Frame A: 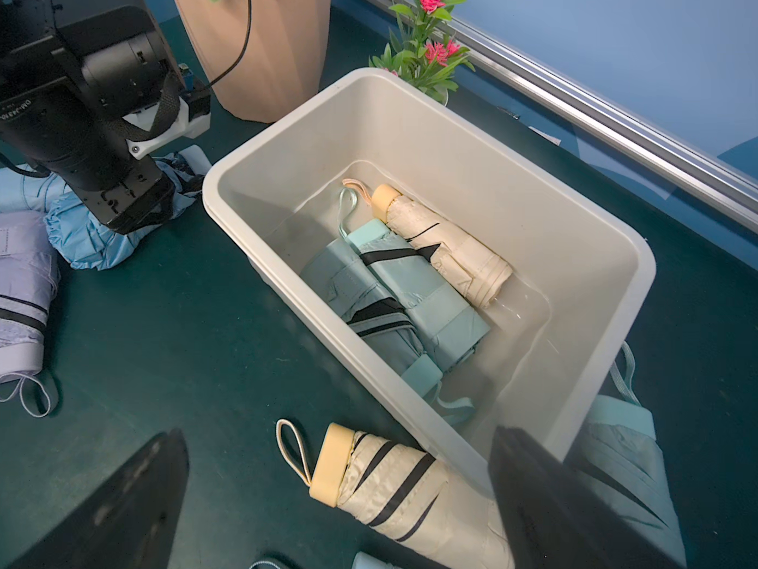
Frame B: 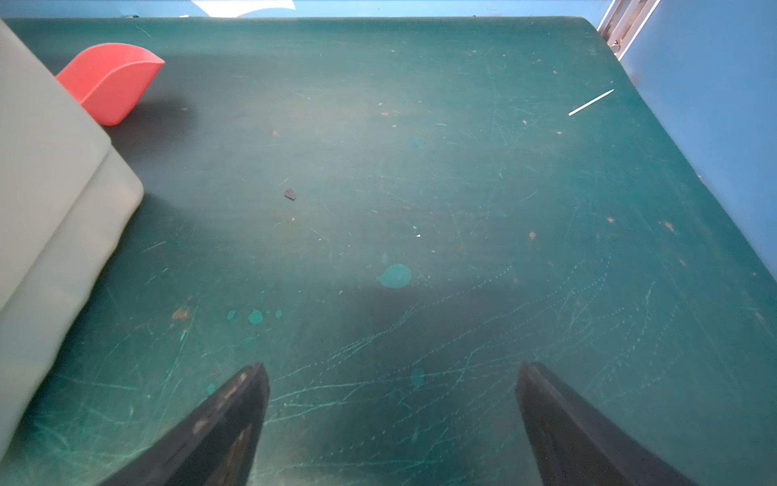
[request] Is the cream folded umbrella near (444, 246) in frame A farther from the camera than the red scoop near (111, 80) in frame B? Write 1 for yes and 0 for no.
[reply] 1
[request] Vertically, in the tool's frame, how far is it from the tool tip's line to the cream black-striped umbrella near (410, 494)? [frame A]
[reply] down by 19.9 centimeters
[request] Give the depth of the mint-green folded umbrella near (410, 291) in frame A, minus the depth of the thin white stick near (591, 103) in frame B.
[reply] 9.4 centimeters
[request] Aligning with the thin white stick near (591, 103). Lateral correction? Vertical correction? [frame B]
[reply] right by 20.0 centimeters; up by 7.5 centimeters
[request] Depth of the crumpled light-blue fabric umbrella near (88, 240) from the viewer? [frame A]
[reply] 37.2 centimeters
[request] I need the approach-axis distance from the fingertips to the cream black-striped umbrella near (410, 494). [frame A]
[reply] 11.7 centimeters
